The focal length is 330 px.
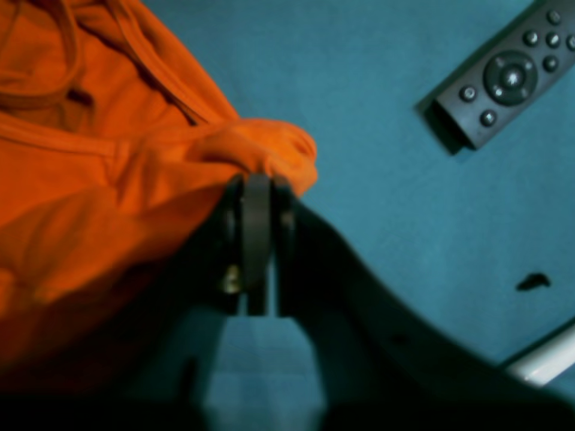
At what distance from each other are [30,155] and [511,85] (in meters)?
0.25

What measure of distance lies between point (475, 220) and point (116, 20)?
0.22 m

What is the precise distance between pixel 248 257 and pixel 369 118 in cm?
13.0

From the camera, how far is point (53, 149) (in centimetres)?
14.1

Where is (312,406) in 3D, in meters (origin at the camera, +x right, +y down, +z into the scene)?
(0.014, 0.111, 0.191)

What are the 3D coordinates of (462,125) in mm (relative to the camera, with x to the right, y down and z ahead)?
(95, -49, 186)

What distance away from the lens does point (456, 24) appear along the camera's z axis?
0.642ft

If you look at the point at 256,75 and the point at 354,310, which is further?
the point at 256,75

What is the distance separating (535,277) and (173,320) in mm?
228

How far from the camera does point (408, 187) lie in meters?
0.20

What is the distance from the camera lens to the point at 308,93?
18.5 centimetres

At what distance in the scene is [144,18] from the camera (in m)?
0.15

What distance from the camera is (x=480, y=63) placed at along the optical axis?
0.19 metres

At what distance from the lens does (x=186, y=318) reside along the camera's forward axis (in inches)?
2.49

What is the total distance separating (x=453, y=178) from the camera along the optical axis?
19.9 cm

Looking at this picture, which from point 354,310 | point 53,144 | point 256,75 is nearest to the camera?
point 354,310

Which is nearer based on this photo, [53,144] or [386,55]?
[53,144]

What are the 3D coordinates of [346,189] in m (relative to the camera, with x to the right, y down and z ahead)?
(0.033, -0.015, 0.191)

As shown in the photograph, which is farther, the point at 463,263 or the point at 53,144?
the point at 463,263

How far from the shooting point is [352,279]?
0.07m

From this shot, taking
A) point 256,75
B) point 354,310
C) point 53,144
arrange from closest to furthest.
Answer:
1. point 354,310
2. point 53,144
3. point 256,75

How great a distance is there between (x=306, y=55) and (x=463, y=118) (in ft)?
0.30

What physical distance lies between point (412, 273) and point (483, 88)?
0.362 ft
